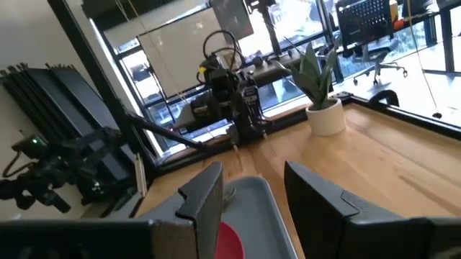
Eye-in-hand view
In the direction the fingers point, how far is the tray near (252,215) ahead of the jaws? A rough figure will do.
27 cm along the approach axis.
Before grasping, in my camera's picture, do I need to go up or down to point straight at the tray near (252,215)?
Down in the wrist-cam view.
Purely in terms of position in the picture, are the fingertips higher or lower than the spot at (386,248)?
In the picture, the fingertips appear higher than the spot at (386,248).
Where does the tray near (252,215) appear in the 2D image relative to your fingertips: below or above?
In the 2D image, the tray near (252,215) is below the fingertips.
